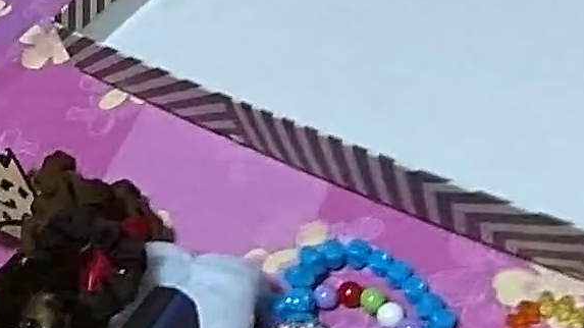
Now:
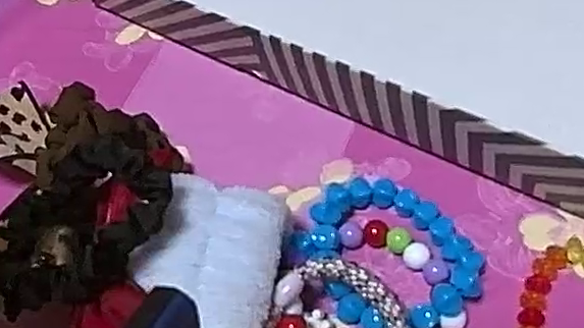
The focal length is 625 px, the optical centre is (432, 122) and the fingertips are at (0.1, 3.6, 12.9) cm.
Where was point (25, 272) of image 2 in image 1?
out of view
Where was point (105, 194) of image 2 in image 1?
[86, 261]
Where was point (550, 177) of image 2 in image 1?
[519, 234]
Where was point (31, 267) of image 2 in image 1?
out of view
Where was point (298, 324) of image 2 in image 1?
out of view
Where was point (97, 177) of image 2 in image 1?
[78, 246]
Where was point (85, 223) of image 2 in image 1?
[67, 290]
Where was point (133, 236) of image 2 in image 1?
[109, 306]
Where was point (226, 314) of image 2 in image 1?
out of view
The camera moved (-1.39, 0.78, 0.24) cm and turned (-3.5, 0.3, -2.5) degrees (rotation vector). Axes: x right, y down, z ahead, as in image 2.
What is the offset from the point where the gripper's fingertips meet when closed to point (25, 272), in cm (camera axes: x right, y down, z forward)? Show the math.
Match in image 1: out of view, so can't triangulate
Estimated depth ~ 16.7 cm
Right of the camera ~ -13.1 cm
Down from the camera ~ 4.8 cm
From the fingertips = (right, down, depth) - fingertips = (-13.1, 4.8, 16.7) - (0.1, 3.6, 12.9) = (-13.2, 1.2, 3.8) cm
Is that point where the fingertips would close? no
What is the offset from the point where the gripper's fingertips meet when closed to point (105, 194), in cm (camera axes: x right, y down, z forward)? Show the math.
Match in image 1: (86, 261)
Lens distortion: too large to triangulate
Estimated depth ~ 19.5 cm
Right of the camera ~ -11.3 cm
Down from the camera ~ 2.5 cm
From the fingertips = (right, down, depth) - fingertips = (-11.3, 2.5, 19.5) - (0.1, 3.6, 12.9) = (-11.4, -1.1, 6.6) cm
Is that point where the fingertips would close? no
